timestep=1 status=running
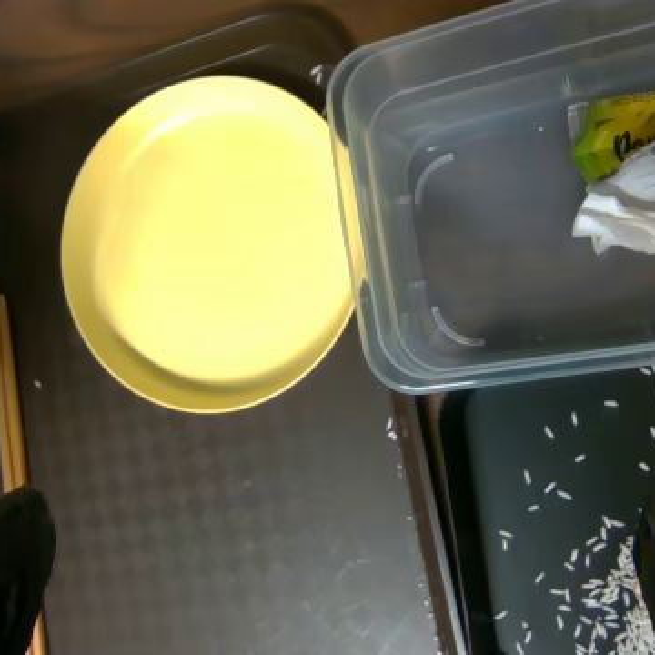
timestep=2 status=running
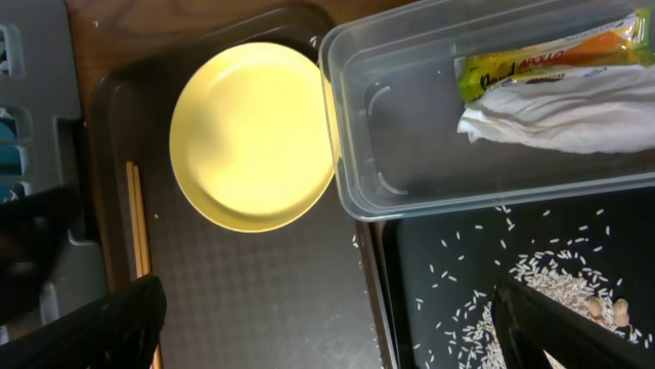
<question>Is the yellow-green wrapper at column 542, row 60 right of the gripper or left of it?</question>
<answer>right</answer>
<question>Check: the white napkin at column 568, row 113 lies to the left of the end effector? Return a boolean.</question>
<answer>False</answer>
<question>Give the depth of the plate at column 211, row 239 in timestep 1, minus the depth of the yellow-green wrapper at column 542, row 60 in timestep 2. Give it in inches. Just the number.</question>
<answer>3.4</answer>
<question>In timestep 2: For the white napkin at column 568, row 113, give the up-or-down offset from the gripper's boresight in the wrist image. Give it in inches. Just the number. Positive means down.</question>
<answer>-0.6</answer>
